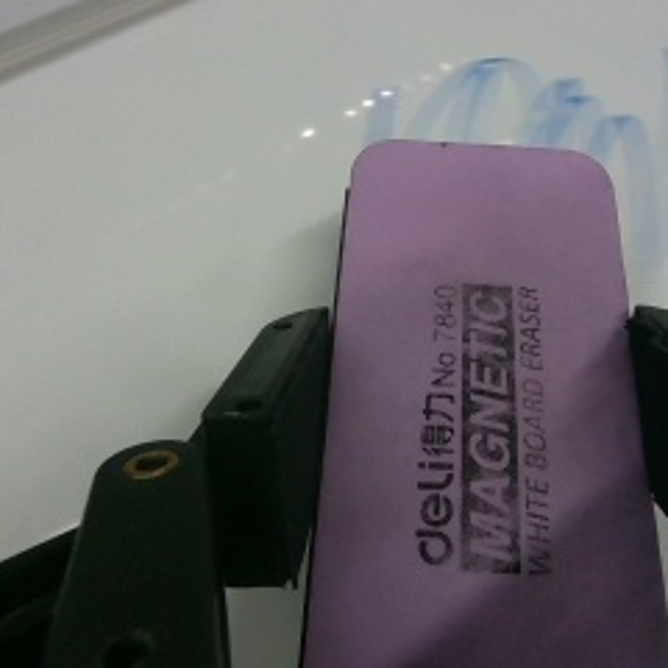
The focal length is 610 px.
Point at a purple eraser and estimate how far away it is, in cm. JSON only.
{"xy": [485, 560], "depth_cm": 7.6}
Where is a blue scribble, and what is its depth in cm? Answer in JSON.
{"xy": [460, 115], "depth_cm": 16.0}
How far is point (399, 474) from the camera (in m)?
0.081
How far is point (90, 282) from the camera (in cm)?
13.9
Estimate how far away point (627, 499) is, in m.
0.080
